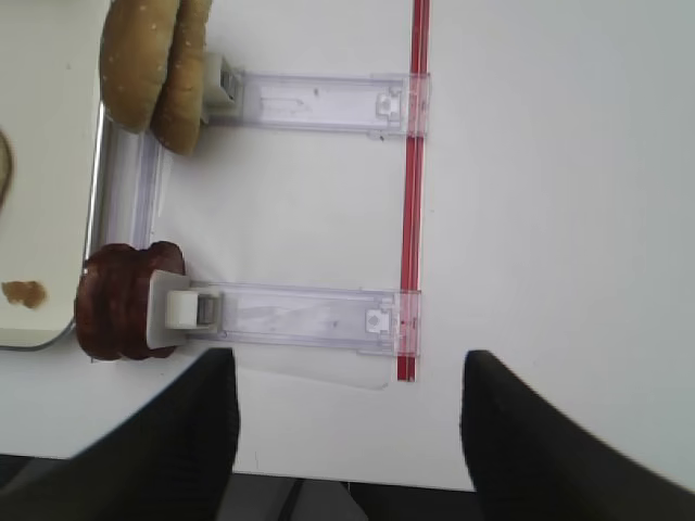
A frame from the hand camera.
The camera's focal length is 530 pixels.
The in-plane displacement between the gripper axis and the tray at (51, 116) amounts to 18 cm to the left and 3 cm up.
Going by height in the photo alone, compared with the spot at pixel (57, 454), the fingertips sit higher.
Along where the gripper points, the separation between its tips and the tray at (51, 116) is 24 cm.
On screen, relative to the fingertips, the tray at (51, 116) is higher.
